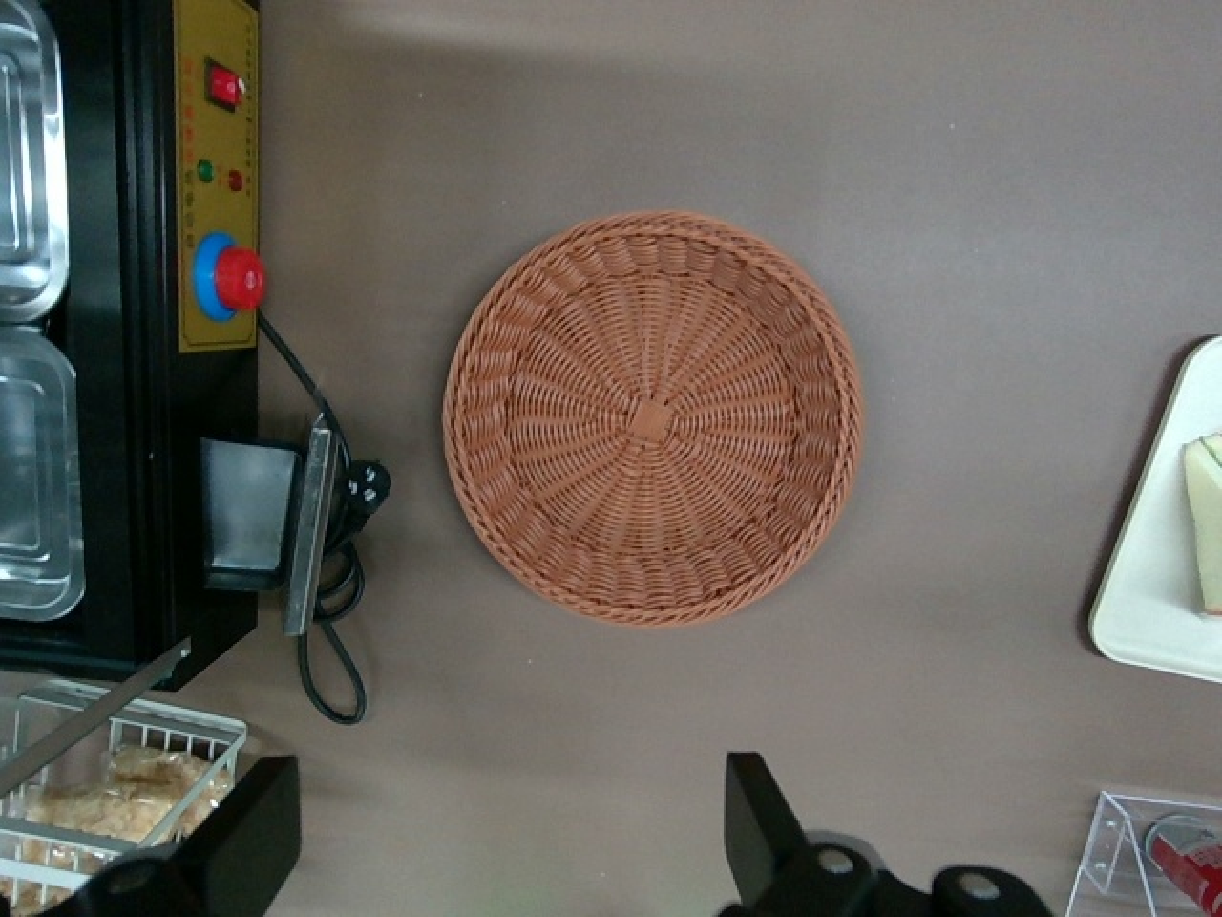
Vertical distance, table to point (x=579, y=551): 2.3 centimetres
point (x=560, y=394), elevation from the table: 1.7 centimetres
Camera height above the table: 56.6 centimetres
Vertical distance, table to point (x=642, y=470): 1.8 centimetres
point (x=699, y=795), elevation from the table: 0.0 centimetres
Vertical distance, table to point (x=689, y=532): 1.8 centimetres
